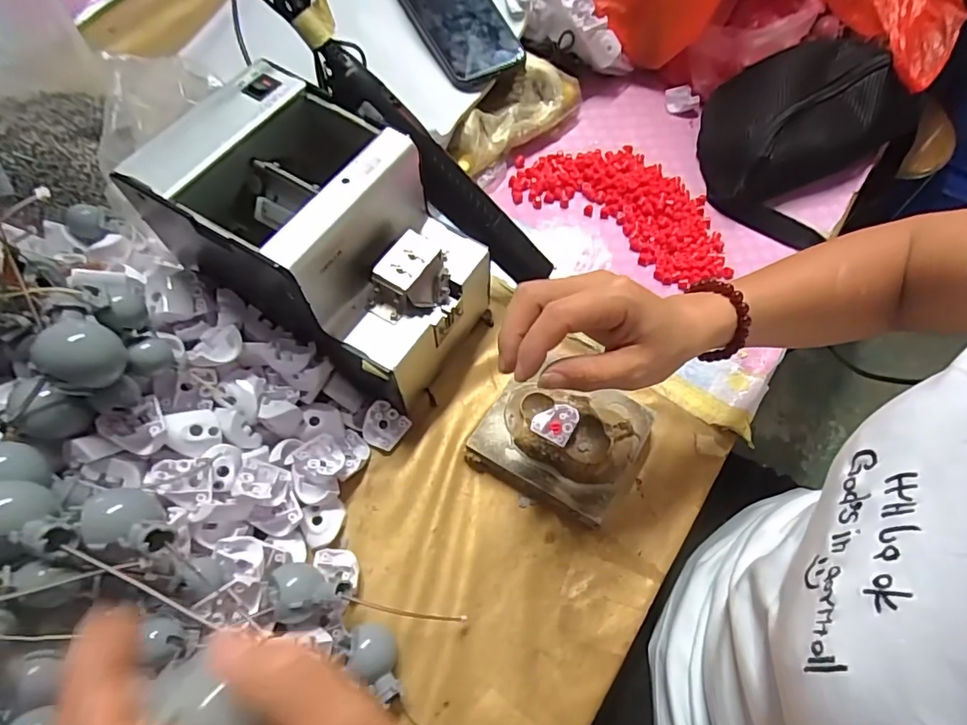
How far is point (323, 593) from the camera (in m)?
0.33
